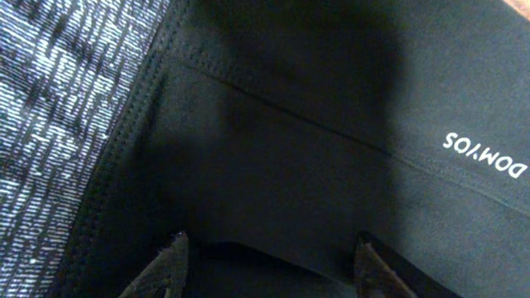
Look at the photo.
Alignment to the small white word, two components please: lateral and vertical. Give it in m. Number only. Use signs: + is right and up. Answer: (0.113, 0.011)
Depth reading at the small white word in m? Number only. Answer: 0.125
